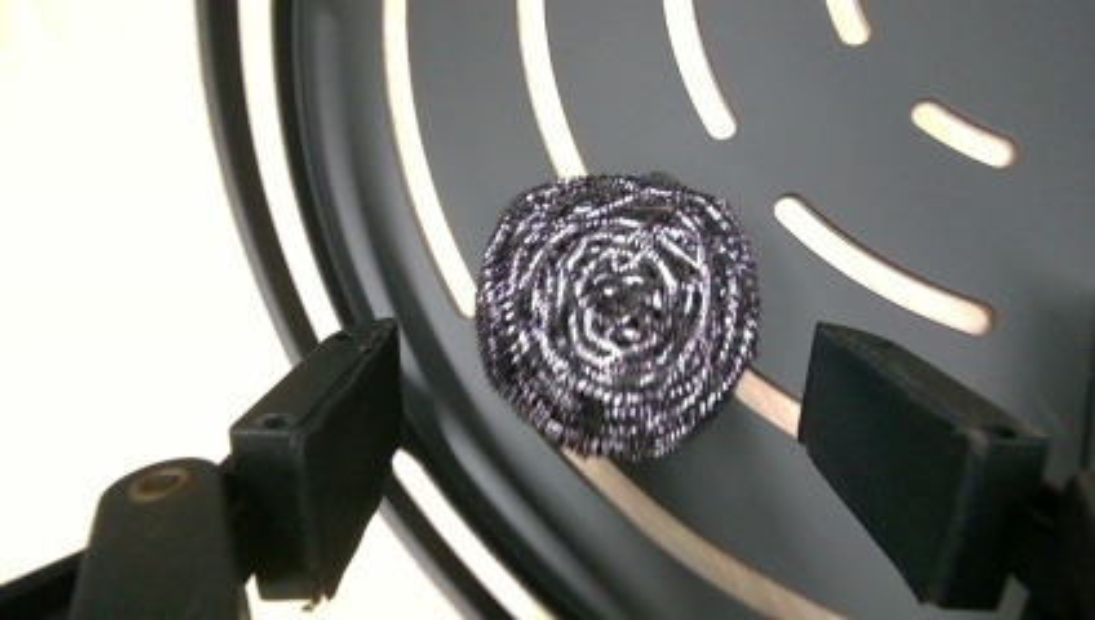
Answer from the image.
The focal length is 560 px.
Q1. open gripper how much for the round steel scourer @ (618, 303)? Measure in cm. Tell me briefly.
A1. The real width of the round steel scourer @ (618, 303) is roughly 5.5 centimeters.

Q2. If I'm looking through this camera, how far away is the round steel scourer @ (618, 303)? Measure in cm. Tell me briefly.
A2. The camera sees the round steel scourer @ (618, 303) at a depth of 10.6 centimeters.

